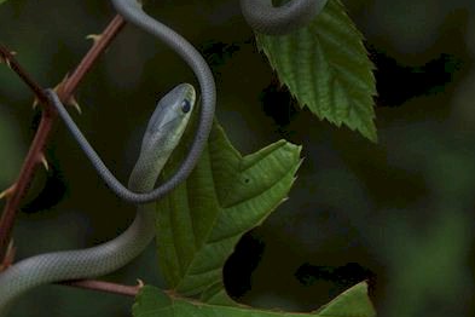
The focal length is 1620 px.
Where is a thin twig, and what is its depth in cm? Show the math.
Position in the image: (104, 287)
Edges: (57, 282), (139, 290)
Apparent size = sqrt((139 - 57)^2 + (290 - 282)^2) = 82 px
Real size: about 2.1 cm
Distance from the camera = focal length * real size / apparent size = 1620 * 2.1 / 82 = 41.5 cm
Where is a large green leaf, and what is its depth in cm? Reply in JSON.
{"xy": [207, 253], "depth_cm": 42.2}
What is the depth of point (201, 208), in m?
0.421
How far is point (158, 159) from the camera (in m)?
0.408
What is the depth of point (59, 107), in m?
0.407
